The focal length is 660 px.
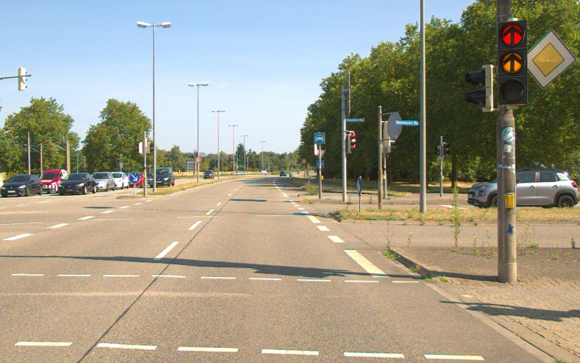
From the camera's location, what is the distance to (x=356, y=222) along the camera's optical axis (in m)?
20.3

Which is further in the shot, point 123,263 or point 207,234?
point 207,234

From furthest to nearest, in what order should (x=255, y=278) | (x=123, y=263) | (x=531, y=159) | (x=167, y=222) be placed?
1. (x=531, y=159)
2. (x=167, y=222)
3. (x=123, y=263)
4. (x=255, y=278)

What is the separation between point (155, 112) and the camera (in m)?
41.7

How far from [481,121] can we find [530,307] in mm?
43121

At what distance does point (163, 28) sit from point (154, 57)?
1844 mm

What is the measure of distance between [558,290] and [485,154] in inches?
1583

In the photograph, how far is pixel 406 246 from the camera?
13331mm

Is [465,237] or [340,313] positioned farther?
[465,237]

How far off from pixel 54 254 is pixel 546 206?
18.8m

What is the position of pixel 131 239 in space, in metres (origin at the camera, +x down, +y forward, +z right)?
(1.23, 14.65, -3.54)

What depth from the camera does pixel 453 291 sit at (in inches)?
347

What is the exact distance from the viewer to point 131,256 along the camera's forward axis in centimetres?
1162

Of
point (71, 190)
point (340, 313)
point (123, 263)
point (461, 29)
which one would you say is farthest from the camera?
point (461, 29)

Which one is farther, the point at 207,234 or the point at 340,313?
the point at 207,234

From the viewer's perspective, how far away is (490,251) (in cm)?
1257

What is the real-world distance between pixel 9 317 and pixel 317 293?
368 cm

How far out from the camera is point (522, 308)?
7737mm

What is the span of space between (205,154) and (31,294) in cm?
6331

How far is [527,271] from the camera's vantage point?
10.0 metres

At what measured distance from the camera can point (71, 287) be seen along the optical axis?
8.55 m

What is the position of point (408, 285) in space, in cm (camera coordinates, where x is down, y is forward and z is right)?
(135, 917, 162)

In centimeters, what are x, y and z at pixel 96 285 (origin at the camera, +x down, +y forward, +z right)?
(131, 863, -255)
